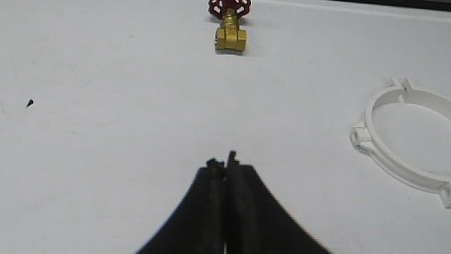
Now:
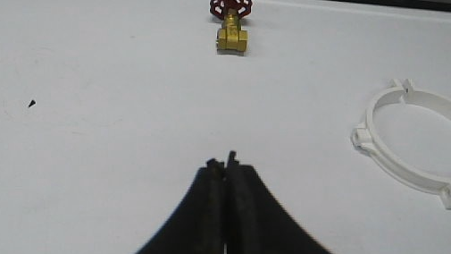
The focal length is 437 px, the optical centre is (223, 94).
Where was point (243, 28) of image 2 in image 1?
[241, 27]
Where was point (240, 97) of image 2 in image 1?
[239, 96]
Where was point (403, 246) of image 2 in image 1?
[402, 245]
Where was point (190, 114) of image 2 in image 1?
[189, 114]
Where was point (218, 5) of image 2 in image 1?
[216, 5]
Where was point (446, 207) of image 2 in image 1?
[446, 206]
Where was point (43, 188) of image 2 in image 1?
[41, 187]
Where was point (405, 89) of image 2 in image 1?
[403, 89]
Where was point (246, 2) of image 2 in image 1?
[244, 1]
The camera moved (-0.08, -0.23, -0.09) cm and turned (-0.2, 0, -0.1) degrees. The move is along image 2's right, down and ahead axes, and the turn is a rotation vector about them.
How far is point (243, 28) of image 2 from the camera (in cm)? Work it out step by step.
Same point in image 1: (241, 27)
Lens distortion: small
With the camera's turn undone = (241, 27) rotated by (0.2, 0, 0.1) degrees = (241, 25)
Parallax in y = 25 − 28 = -3 px, too small to triangulate
Depth ≈ 54.8 cm
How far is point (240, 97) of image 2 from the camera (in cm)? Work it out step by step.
Same point in image 1: (239, 96)
Lens distortion: small
With the camera's turn undone = (239, 96) rotated by (0.2, 0, 0.1) degrees = (239, 95)
Parallax in y = 95 − 97 = -2 px, too small to triangulate
Depth ≈ 46.6 cm
